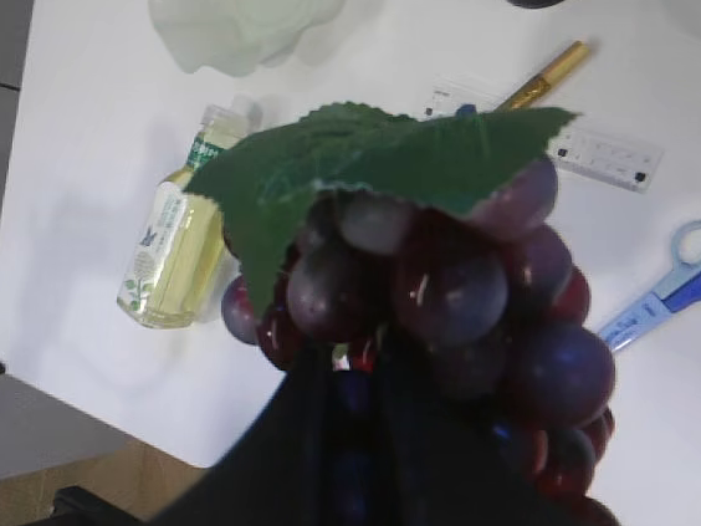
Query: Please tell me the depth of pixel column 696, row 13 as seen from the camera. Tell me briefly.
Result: Depth: 14.7 inches.
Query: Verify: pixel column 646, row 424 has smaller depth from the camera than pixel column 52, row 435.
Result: yep
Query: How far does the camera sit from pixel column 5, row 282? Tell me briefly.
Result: It's about 30.9 inches away.
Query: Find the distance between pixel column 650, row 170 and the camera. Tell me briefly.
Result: That's 15.1 inches.
